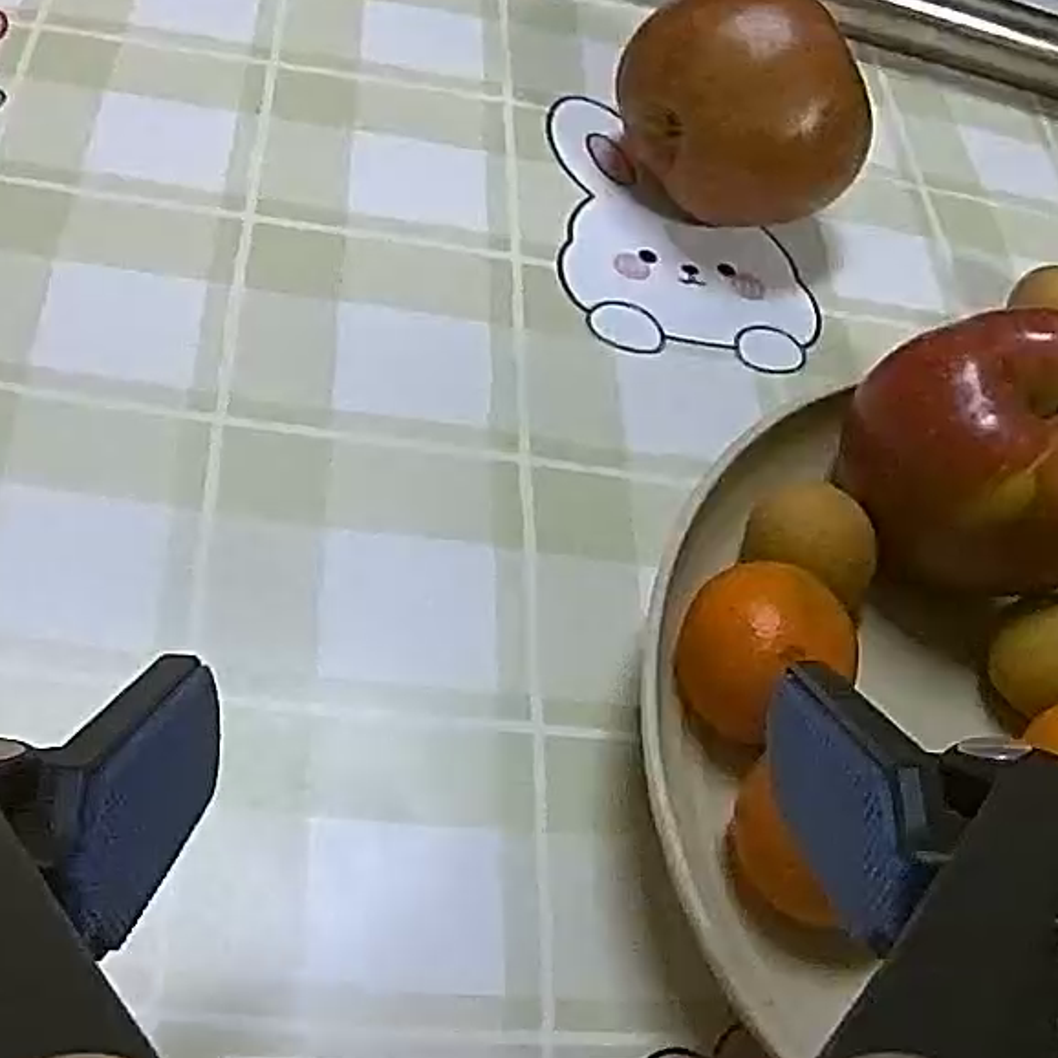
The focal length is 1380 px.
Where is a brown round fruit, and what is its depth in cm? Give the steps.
Pixel: (742, 94)
Edge pixels: (623, 133), (859, 74)
Span in pixels = √((859 - 623)² + (133 - 74)²) = 243 px
Real span ≈ 6.3 cm
Distance from the camera = focal length × real span / span in pixels = 1380 × 6.3 / 243 = 35.8 cm
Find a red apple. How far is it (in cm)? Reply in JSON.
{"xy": [1005, 449], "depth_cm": 25.6}
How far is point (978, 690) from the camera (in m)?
0.28
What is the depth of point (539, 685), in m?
0.26
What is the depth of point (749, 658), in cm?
24.2
